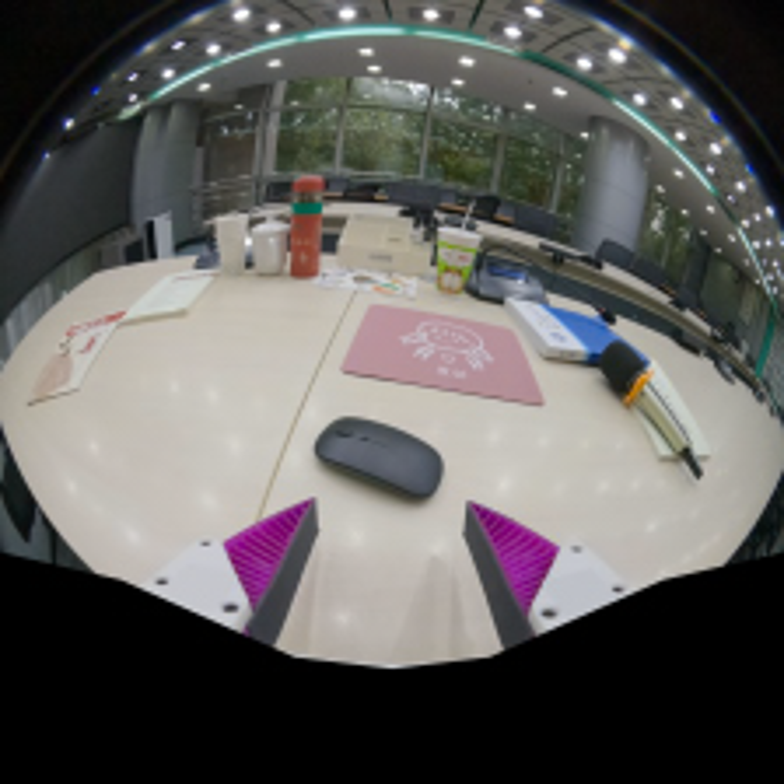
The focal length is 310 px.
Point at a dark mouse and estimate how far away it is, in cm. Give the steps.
Pixel: (376, 453)
Endpoints: (319, 434), (439, 474)
Size in pixels = √((439 − 319)² + (474 − 434)²) = 126 px
Actual size ≈ 10.8 cm
Depth = focal length × actual size / size in pixels = 310 × 10.8 / 126 = 26.6 cm
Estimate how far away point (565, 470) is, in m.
0.277
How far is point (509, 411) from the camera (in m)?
0.342
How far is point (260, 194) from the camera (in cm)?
380.8
